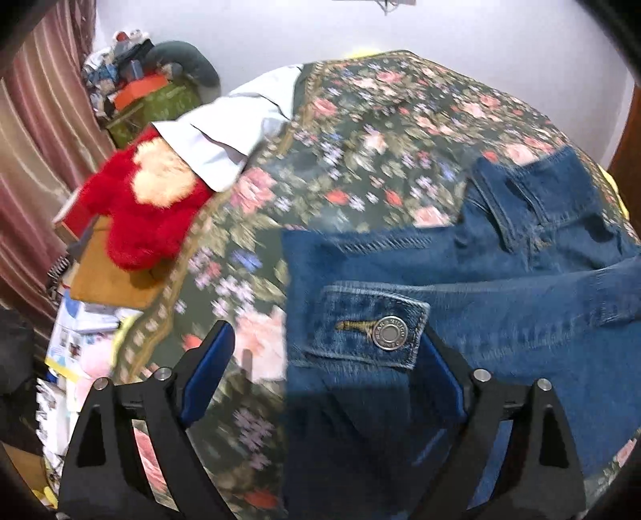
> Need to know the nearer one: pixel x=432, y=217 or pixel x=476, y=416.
Pixel x=476, y=416
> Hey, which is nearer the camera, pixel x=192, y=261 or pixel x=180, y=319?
Pixel x=180, y=319
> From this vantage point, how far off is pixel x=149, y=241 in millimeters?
About 260 mm
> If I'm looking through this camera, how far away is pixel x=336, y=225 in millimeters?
About 233 mm
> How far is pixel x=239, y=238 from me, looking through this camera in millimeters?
About 208 mm
